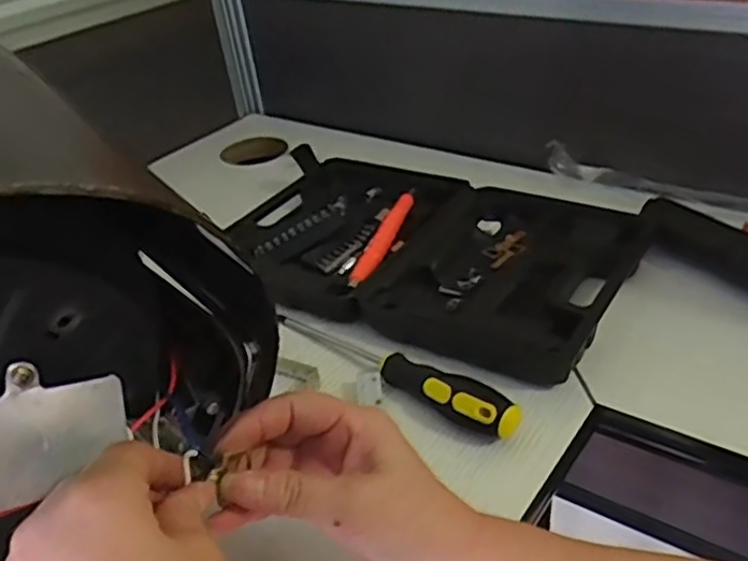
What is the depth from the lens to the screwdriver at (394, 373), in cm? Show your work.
Edges: (280, 314), (515, 432)
True size across the view ~ 18.2 cm
Size in the image = sqrt((515 - 280)**2 + (432 - 314)**2) = 263 px
Focal length ~ 690 px
Depth = focal length * true size / size in the image = 690 * 18.2 / 263 = 47.7 cm
